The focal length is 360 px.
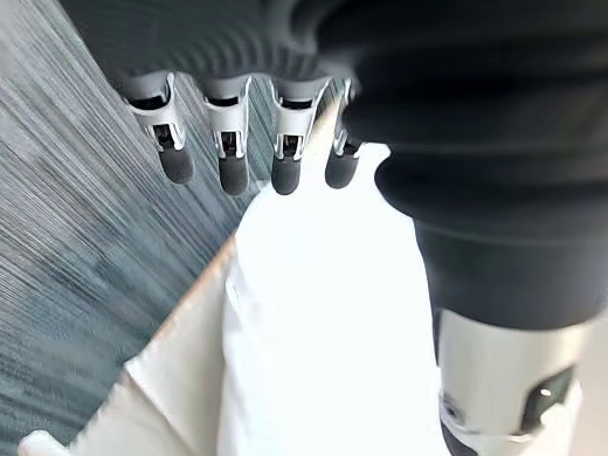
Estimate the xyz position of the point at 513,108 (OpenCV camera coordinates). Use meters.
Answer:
(0.030, -0.017, 0.057)

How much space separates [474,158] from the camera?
64 mm

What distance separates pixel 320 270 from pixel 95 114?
49.9cm

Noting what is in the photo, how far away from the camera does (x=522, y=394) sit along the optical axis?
0.08 meters

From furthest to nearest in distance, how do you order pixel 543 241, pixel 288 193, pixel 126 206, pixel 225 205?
pixel 225 205 > pixel 126 206 > pixel 288 193 > pixel 543 241

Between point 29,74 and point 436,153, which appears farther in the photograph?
point 29,74

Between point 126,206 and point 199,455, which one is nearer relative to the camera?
point 199,455

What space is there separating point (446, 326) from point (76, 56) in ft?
2.30

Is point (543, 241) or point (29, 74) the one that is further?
point (29, 74)

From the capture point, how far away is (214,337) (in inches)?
16.20

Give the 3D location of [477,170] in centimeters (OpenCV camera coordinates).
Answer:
(2.9, -0.9, 6.4)

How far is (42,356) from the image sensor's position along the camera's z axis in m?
0.59

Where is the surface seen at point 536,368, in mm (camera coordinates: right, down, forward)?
(47, 29, 74)

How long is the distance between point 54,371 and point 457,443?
0.74 meters

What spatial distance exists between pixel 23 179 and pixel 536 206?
26.72 inches

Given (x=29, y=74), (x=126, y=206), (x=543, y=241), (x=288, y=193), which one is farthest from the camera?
(x=126, y=206)

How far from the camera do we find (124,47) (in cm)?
8.1

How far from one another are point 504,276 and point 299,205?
377mm

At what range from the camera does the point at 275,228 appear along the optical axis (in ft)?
1.36

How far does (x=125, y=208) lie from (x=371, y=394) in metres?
0.57

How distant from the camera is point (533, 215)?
2.37 inches

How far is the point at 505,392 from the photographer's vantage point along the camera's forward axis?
3.10 inches

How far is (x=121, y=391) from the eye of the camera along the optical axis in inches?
16.15
